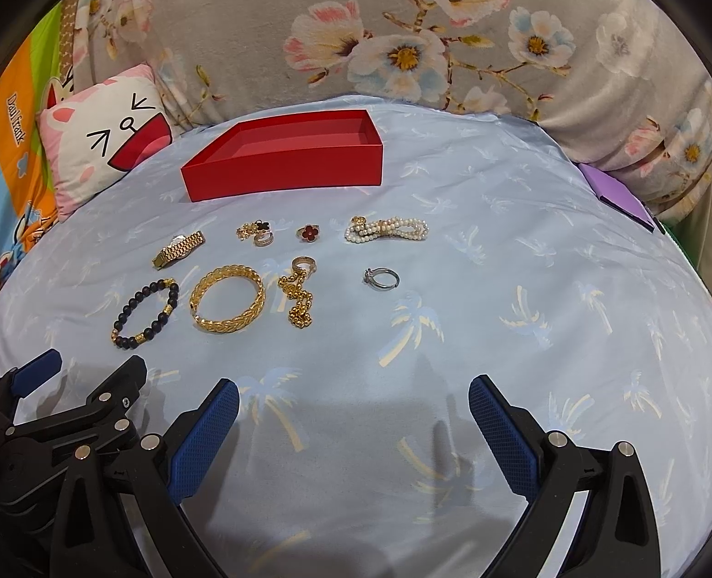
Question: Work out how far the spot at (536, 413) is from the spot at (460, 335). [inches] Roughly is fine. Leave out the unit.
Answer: 3

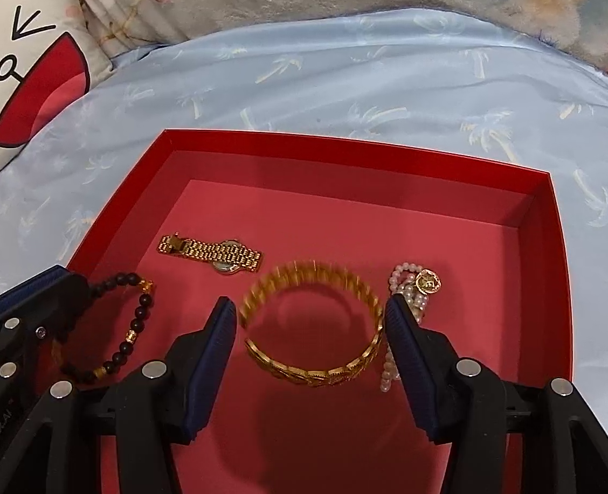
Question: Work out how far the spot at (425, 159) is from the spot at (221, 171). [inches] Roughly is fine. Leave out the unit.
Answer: 5

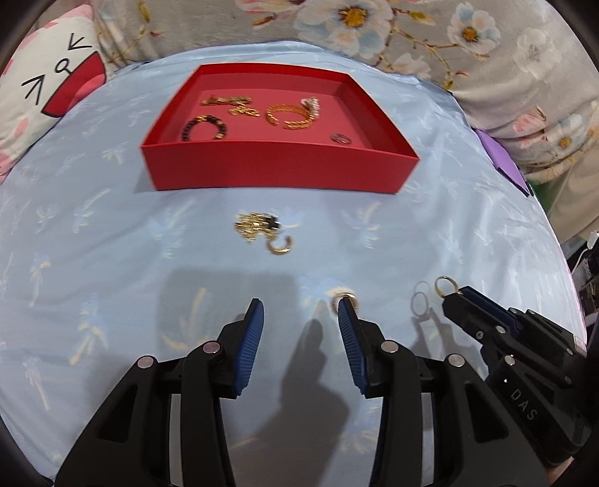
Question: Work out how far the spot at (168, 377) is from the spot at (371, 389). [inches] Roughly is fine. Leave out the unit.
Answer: 3

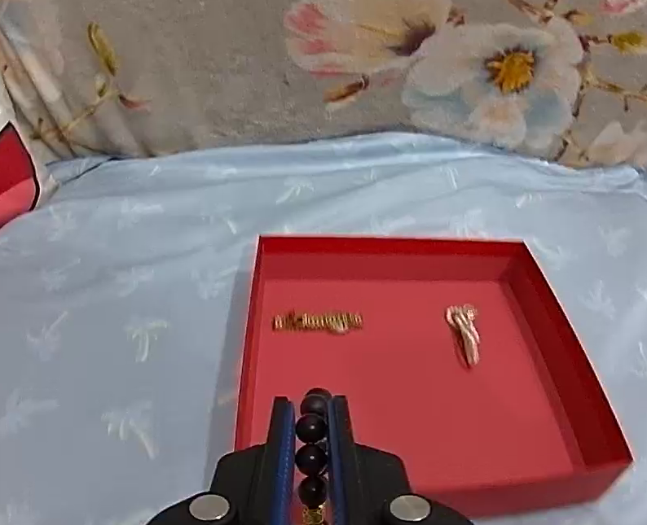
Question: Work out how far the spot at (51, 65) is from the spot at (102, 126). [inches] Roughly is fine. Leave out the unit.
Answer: 4

